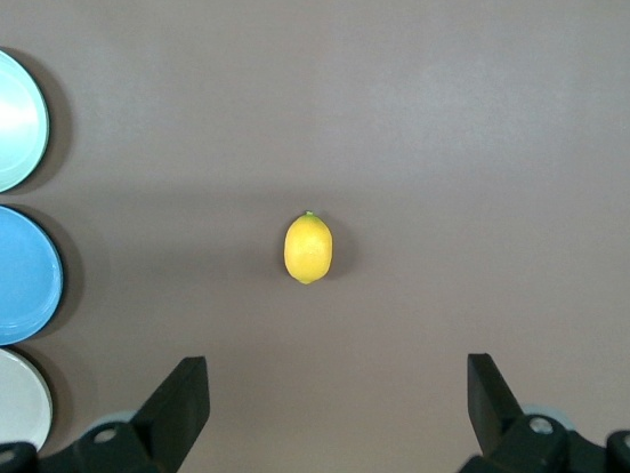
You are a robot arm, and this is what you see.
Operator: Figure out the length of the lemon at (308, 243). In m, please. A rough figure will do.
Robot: Best guess, 0.09m.
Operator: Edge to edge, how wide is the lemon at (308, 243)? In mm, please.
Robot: 58mm wide.
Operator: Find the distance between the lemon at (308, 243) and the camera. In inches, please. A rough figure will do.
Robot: 21in or so.
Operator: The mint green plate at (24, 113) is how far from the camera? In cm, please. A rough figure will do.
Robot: Looks like 57cm.
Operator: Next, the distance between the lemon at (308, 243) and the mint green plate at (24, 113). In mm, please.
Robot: About 413mm, straight-line.
